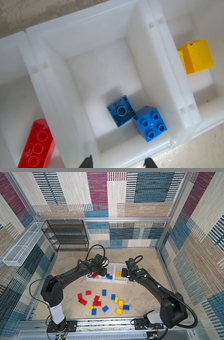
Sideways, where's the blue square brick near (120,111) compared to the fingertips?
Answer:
3mm to the right.
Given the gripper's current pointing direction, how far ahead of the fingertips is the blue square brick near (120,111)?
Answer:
~85mm.
